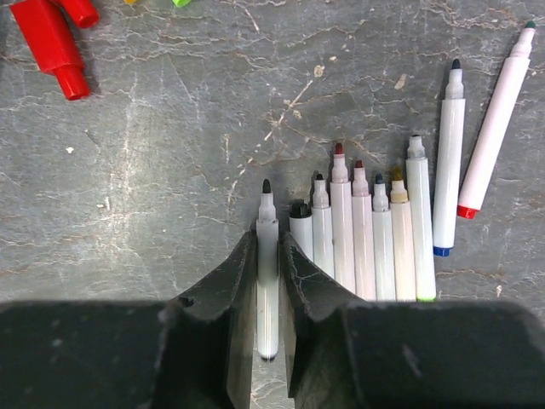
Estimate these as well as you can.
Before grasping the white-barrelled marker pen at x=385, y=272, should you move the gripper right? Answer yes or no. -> Yes
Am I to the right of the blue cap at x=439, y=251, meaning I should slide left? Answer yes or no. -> No
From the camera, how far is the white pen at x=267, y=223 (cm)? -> 14
